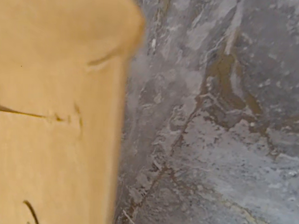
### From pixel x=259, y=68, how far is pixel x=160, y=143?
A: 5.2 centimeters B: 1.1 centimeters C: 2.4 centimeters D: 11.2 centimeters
A

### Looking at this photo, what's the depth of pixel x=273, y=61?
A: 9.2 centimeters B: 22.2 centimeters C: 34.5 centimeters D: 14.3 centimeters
D

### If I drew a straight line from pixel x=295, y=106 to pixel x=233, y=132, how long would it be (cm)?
2.5 centimeters

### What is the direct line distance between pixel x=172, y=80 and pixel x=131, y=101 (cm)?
2.2 centimeters

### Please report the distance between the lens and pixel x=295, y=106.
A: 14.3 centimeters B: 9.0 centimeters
A

